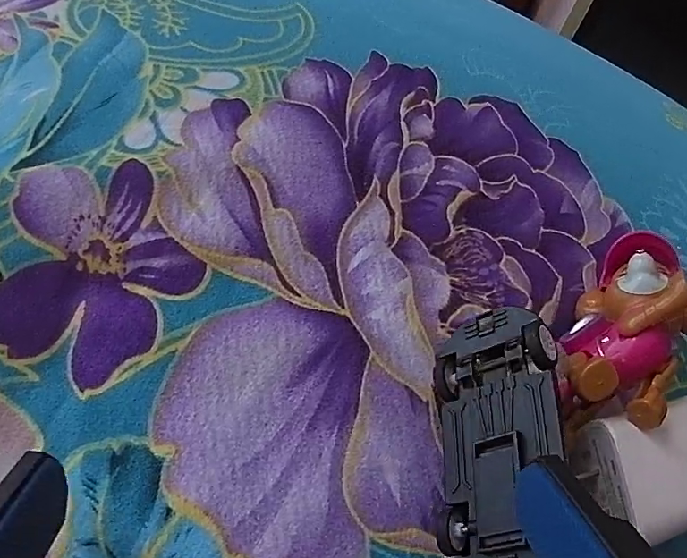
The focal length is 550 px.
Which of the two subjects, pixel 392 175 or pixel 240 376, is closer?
pixel 240 376

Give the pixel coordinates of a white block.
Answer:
[660,471]

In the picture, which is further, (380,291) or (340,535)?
(380,291)

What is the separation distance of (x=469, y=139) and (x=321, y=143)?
6.5cm

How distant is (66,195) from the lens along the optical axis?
0.151 metres

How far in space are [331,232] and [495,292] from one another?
59mm

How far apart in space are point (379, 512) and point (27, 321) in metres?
0.109

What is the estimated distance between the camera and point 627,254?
0.177 meters

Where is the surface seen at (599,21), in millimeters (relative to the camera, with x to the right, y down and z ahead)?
(561, -551, 997)

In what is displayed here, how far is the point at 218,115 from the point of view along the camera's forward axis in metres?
0.190

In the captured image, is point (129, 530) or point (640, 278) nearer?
point (129, 530)

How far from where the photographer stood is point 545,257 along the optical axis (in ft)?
0.643

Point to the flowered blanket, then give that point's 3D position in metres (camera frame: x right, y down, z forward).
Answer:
(101, 203), at (-0.073, -0.024, 0.155)

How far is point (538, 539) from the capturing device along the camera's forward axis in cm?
9.9

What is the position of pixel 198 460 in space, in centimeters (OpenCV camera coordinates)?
(-3.6, 4.5, 12.8)

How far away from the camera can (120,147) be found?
0.170 metres

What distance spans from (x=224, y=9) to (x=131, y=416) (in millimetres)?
191

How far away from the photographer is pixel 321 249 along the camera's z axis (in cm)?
17.2

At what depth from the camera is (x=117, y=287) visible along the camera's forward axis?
0.479 feet
